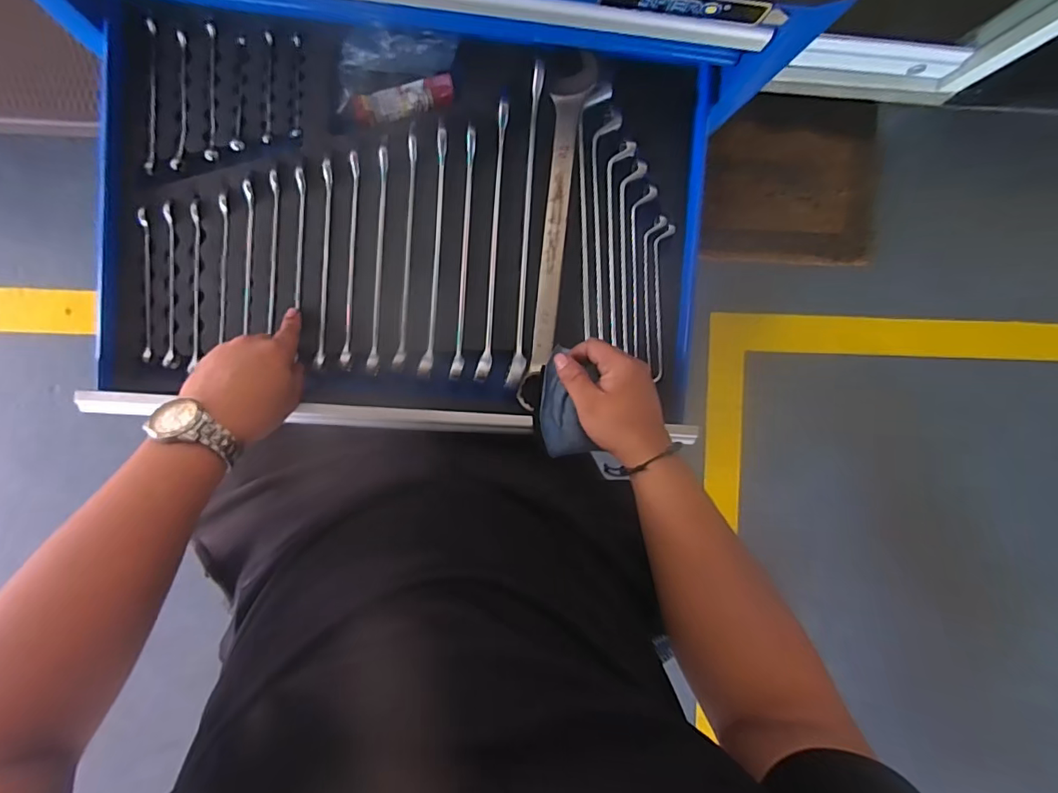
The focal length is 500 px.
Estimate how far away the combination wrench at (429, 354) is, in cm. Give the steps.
Opposite edges: (445, 126), (424, 374)
Real size across the line of sight ≈ 25.2 cm
Size in pixels = √((445 - 424)² + (374 - 126)²) = 249 px
Distance = focal length × real size / size in pixels = 500 × 25.2 / 249 = 50.6 cm
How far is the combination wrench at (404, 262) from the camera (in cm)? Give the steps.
Opposite edges: (415, 132), (398, 368)
Real size across the line of sight ≈ 24.1 cm
Size in pixels = √((415 - 398)² + (368 - 132)²) = 237 px
Distance = focal length × real size / size in pixels = 500 × 24.1 / 237 = 50.8 cm
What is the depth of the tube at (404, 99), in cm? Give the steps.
Opposite edges: (343, 114), (453, 86)
Real size across the line of sight ≈ 11.5 cm
Size in pixels = √((453 - 343)² + (114 - 86)²) = 114 px
Distance = focal length × real size / size in pixels = 500 × 11.5 / 114 = 50.4 cm
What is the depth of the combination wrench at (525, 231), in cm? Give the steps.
Opposite edges: (542, 61), (515, 387)
Real size across the line of sight ≈ 33.2 cm
Size in pixels = √((542 - 515)² + (387 - 61)²) = 327 px
Distance = focal length × real size / size in pixels = 500 × 33.2 / 327 = 50.8 cm
